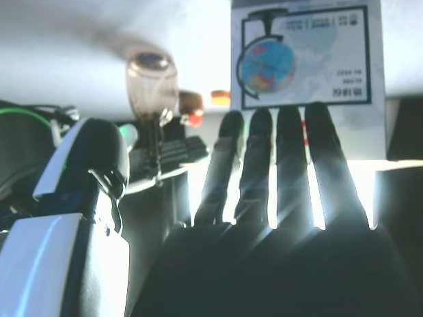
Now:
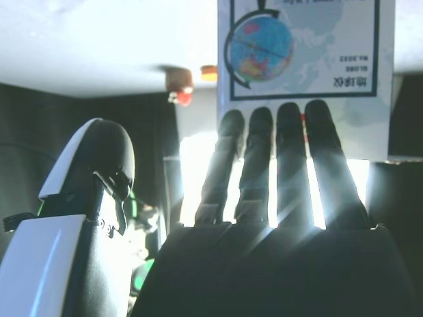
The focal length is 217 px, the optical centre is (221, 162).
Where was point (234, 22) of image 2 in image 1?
[244, 45]
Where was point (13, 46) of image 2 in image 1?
[46, 71]
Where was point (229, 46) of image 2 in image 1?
[240, 66]
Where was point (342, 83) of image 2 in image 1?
[340, 93]
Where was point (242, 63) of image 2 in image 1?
[252, 79]
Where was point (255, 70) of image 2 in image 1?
[264, 84]
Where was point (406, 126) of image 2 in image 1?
[409, 146]
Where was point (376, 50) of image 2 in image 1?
[368, 65]
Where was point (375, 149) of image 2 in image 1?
[375, 150]
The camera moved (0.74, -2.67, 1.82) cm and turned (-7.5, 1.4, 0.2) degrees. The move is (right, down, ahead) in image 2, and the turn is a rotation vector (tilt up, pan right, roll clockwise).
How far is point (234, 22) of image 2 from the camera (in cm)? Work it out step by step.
Match in image 1: (244, 45)
Lens distortion: small
Without the rotation = (244, 45) rotated by (7.5, -1.4, -0.2) degrees = (240, 6)
Parallax in y = 6 - 22 = -16 px
Pixels from centre = 6 - 162 = -156 px
Depth = (focal length * move down - pixels from centre * move ahead) / parallax = (217 * (-2.67) - (-156) * 1.82) / (-16) = (-579.39 - (-283.92)) / (-16) = -295.47 / (-16) = 18.5 cm
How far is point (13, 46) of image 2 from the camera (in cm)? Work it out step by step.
Match in image 1: (46, 71)
Lens distortion: too large to triangulate
Estimated depth ≈ 34.6 cm
